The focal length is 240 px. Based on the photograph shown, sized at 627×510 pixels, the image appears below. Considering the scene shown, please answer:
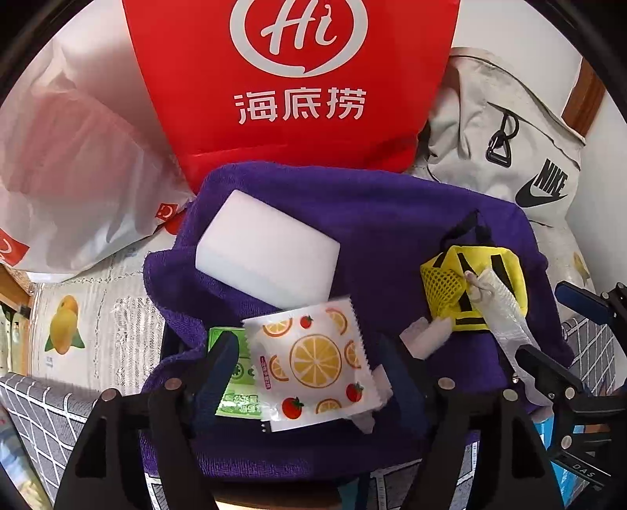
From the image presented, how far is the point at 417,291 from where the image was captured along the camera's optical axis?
177mm

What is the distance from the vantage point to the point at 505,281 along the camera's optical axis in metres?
0.159

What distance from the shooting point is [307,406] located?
0.111 meters

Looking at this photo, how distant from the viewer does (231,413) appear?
11.3 cm

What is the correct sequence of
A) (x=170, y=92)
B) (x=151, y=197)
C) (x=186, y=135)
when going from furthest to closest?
1. (x=151, y=197)
2. (x=186, y=135)
3. (x=170, y=92)

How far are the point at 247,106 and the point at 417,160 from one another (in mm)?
212

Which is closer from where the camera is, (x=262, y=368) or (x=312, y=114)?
(x=262, y=368)

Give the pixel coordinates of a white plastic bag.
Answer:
(71, 157)

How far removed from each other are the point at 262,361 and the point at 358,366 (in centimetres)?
5.1

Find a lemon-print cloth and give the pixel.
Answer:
[78, 322]

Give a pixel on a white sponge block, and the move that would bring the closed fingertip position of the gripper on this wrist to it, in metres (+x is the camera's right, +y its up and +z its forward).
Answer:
[267, 255], offset (-0.025, 0.045, 0.010)

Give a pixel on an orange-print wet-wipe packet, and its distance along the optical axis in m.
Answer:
(314, 361), 0.121 m

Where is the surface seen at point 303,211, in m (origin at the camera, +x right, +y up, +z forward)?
(-0.005, 0.052, 0.202)

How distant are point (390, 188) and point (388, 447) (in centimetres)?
19.9

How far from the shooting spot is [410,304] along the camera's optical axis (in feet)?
0.565

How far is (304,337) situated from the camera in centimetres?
12.7

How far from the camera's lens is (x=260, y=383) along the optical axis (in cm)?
11.7

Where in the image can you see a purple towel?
(392, 235)

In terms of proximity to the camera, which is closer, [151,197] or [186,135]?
[186,135]

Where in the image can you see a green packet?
(235, 377)

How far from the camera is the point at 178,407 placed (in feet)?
0.201

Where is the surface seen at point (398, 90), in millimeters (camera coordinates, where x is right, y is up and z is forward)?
(68, 139, 136)
